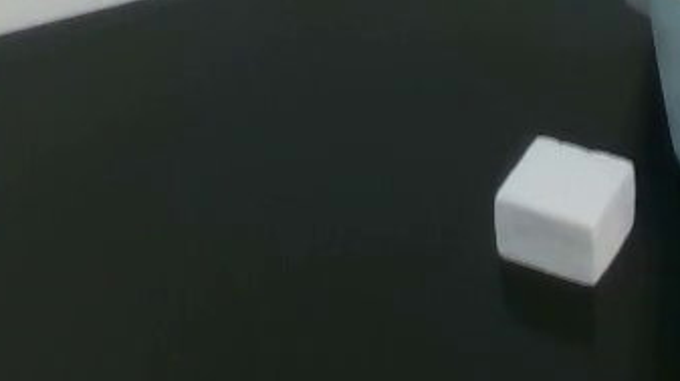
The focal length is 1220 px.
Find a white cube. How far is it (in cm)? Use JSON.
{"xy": [565, 204], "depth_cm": 39.2}
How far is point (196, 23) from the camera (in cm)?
58.1
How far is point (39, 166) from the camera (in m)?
0.49
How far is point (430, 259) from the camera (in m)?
0.42
